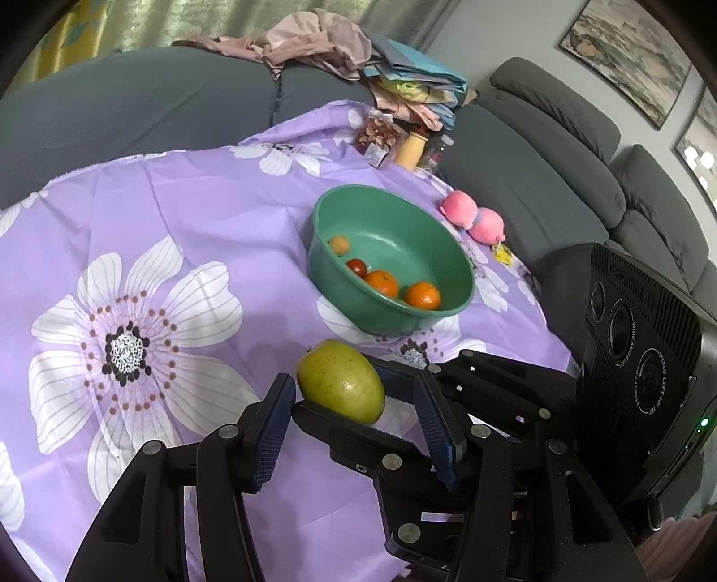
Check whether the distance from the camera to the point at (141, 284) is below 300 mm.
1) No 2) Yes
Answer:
2) Yes
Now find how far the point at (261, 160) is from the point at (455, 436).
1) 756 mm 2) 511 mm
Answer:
2) 511 mm
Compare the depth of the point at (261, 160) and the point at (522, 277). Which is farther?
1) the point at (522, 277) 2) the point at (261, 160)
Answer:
1) the point at (522, 277)
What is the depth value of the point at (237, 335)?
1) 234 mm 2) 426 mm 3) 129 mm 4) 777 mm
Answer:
1) 234 mm
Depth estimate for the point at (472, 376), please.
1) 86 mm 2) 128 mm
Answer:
2) 128 mm
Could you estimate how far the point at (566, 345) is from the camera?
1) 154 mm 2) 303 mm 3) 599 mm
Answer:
3) 599 mm
